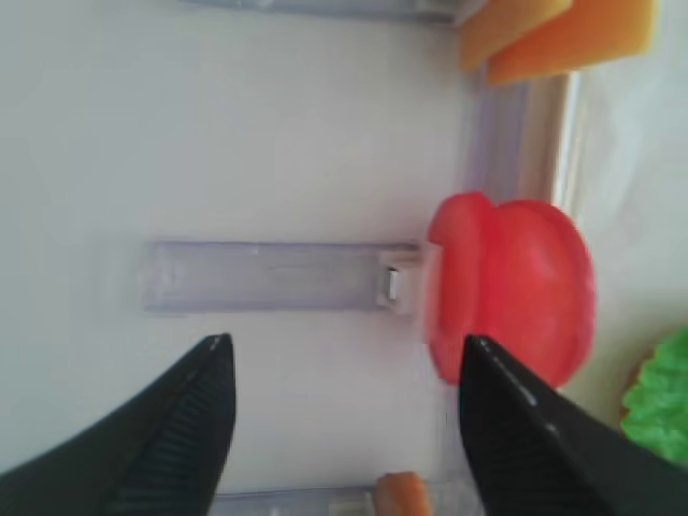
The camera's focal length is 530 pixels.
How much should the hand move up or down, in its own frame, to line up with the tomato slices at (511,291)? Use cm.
The gripper should go 2.6 cm down.

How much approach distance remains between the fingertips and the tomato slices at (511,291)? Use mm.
Roughly 80 mm ahead of the tips.

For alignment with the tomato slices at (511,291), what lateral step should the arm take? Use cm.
About 6.4 cm to the right, I think.

